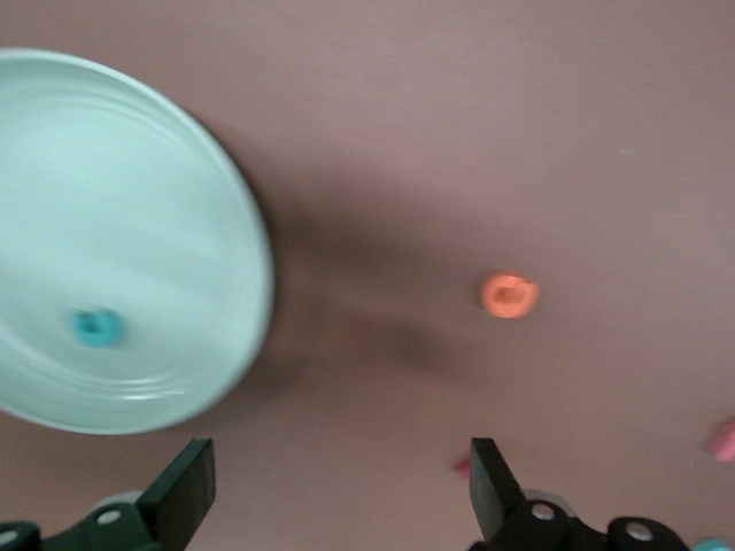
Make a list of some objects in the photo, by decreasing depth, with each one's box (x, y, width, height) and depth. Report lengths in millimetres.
blue ring: [71, 310, 52, 38], 254 mm
orange ring: [480, 272, 60, 46], 249 mm
light green plate: [0, 49, 273, 385], 247 mm

